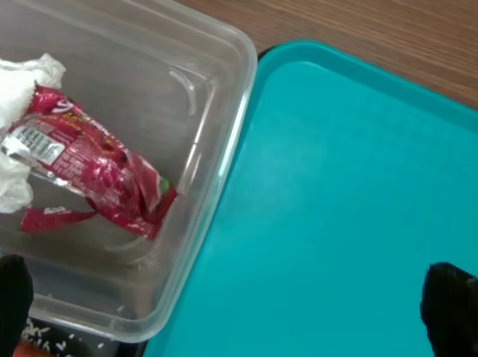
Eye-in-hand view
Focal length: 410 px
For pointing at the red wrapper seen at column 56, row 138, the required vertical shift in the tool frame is down.
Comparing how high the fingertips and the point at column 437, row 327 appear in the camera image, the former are higher.
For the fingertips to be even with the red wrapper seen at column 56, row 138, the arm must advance 6.0 inches.
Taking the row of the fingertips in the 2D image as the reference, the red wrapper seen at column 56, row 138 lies above it.
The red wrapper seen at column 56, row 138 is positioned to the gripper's left.
